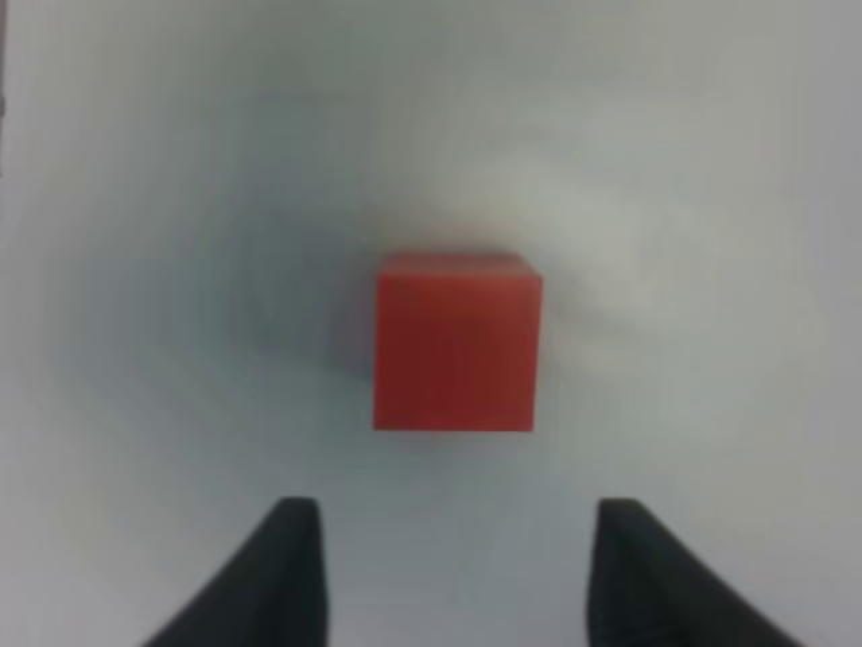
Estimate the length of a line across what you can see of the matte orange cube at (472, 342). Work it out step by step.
Physical size ≈ 4.0 cm
Edges: (376, 340), (537, 344)
Size in the image = √((537 − 376)² + (344 − 340)²) = 161 px
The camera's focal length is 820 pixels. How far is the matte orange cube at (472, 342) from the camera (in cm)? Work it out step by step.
Depth = focal length × physical size / size in the image = 820 × 4.0 / 161 = 20.4 cm
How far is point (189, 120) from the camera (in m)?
0.236
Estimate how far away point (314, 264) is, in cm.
24.5
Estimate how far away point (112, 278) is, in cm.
24.8
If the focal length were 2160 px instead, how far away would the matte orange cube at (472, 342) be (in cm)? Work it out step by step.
Depth = focal length × physical size / size in the image = 2160 × 4.0 / 161 = 53.7 cm
